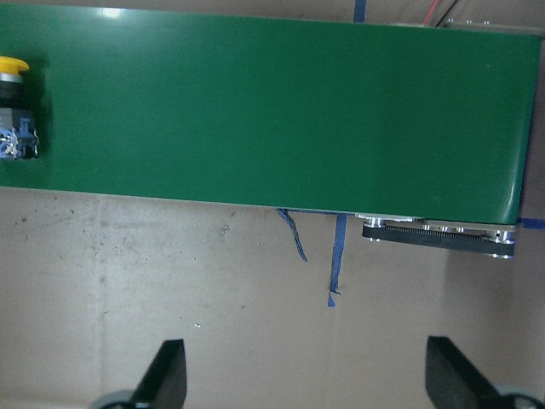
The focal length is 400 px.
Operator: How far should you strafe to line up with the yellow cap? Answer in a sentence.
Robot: Seen from the wrist camera, the yellow cap is offset from the fingertips by 8.7 inches to the left.
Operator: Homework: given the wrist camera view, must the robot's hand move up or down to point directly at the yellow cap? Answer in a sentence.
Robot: In the wrist camera frame, the gripper points at the yellow cap by going up.
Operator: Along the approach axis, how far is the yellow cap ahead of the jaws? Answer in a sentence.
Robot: The along-axis distance from the fingertips to the yellow cap works out to 6.6 inches.
